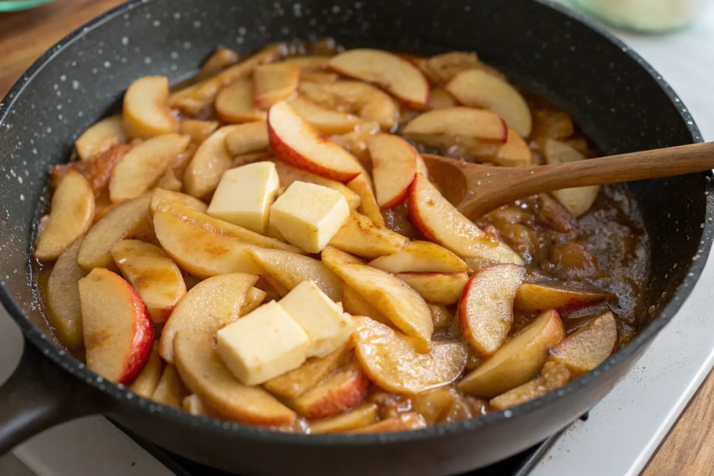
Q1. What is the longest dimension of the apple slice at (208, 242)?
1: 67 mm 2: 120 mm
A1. 1: 67 mm

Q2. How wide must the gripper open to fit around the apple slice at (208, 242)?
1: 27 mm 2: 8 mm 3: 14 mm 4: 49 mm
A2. 1: 27 mm

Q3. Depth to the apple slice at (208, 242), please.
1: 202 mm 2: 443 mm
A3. 2: 443 mm

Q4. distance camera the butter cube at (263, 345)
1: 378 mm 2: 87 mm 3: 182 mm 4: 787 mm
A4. 1: 378 mm

